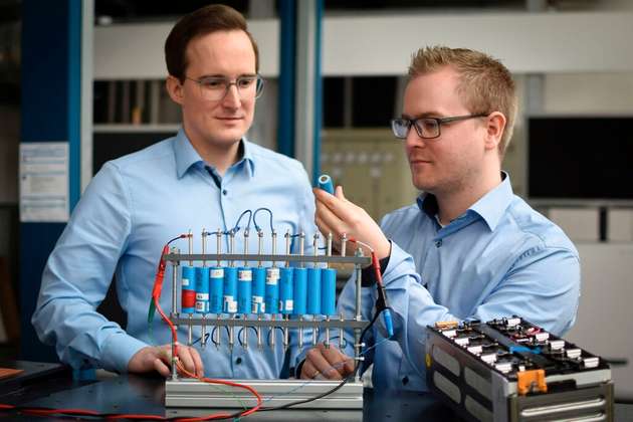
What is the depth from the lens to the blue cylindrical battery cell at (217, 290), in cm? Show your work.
Edges: (216, 266), (216, 313)
Physical span across the view ~ 8.4 cm
Span in pixels = 313 - 266 = 47 px
Focal length ~ 680 px
Depth = focal length * physical span / span in pixels = 680 * 8.4 / 47 = 121.5 cm
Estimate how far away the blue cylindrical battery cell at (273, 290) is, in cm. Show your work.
Edges: (273, 267), (271, 314)
Physical span across the view ~ 8.4 cm
Span in pixels = sqrt((273 - 271)**2 + (314 - 267)**2) = 47 px
Depth = focal length * physical span / span in pixels = 680 * 8.4 / 47 = 121.5 cm
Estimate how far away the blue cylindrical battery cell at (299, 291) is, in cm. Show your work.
Edges: (300, 268), (299, 315)
Physical span across the view ~ 8.3 cm
Span in pixels = sqrt((300 - 299)**2 + (315 - 268)**2) = 47 px
Depth = focal length * physical span / span in pixels = 680 * 8.3 / 47 = 120.1 cm
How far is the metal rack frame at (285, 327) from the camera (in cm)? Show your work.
Edges: (163, 318), (361, 318)
Physical span across the view ~ 34.4 cm
Span in pixels = 361 - 163 = 198 px
Depth = focal length * physical span / span in pixels = 680 * 34.4 / 198 = 118.1 cm
